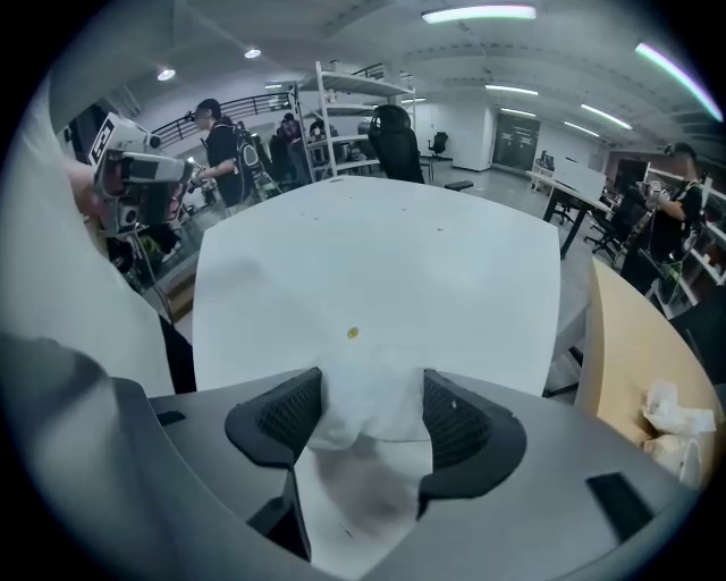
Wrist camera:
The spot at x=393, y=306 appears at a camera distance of 6 in.
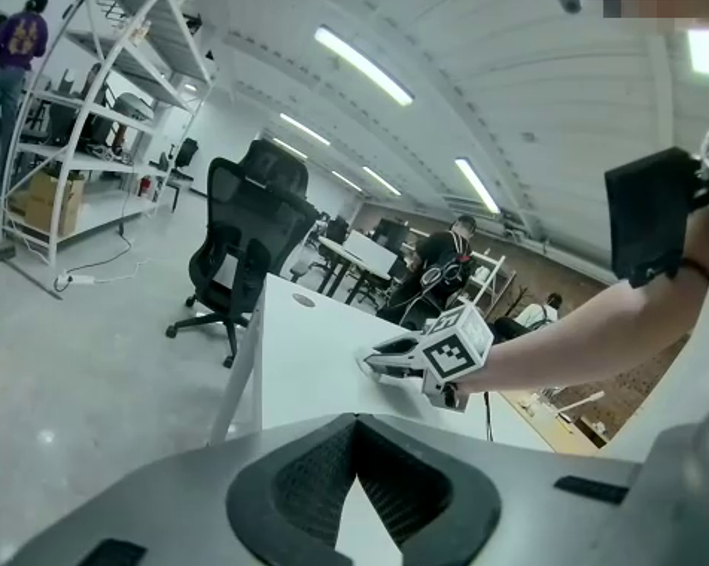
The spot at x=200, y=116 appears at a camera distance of 166 in.
